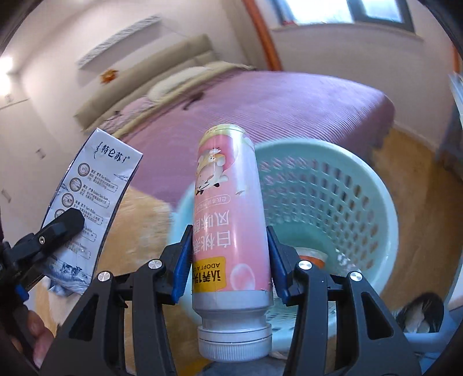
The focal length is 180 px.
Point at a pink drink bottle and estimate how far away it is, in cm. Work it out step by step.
Location: (229, 208)
Endpoints: (192, 243), (267, 242)
Size in the image = √((267 - 192)² + (243 - 242)²) = 75 px
Real size ≈ 4.4 cm
Depth = focal length × real size / size in the image = 180 × 4.4 / 75 = 10.6 cm
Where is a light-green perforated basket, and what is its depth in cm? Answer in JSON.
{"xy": [333, 197], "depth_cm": 24.5}
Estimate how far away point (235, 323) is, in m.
0.07
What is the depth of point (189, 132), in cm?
83.6
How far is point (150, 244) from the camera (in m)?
0.21
